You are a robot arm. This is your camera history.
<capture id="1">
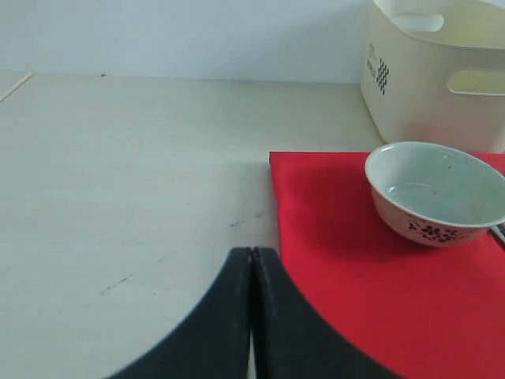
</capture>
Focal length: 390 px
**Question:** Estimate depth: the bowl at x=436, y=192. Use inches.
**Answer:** 15.7

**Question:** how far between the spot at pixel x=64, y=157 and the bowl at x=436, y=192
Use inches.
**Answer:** 16.4

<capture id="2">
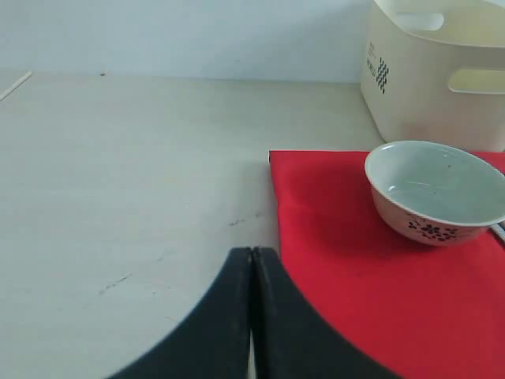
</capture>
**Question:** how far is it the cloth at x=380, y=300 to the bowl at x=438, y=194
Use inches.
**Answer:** 5.7

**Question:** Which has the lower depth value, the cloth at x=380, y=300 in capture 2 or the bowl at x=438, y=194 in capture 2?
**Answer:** cloth

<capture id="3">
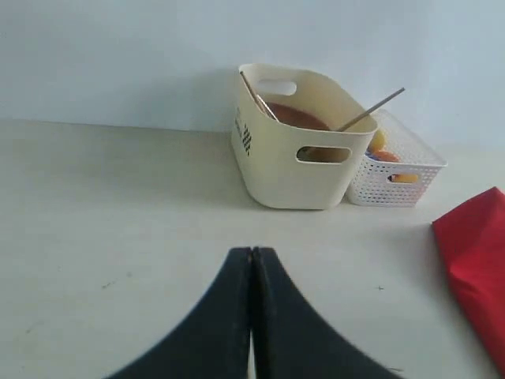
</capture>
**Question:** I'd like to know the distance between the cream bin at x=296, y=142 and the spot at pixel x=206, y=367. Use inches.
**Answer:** 17.6

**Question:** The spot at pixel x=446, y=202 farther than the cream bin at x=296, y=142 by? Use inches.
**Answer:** 7.4

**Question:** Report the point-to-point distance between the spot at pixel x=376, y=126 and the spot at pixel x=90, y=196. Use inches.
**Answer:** 15.7

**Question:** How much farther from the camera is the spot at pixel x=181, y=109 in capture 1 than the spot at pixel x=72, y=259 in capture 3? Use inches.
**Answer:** 6.0

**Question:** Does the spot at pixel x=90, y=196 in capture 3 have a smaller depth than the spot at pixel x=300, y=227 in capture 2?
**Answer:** no

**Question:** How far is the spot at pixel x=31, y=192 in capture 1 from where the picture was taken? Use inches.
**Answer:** 16.2

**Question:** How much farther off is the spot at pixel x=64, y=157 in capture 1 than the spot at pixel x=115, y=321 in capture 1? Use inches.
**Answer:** 6.6

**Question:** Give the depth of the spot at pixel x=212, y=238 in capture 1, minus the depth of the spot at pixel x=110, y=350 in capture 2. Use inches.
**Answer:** 3.4

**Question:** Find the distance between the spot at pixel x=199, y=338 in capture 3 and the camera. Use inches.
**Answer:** 2.8

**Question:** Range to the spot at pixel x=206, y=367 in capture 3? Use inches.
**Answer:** 2.4

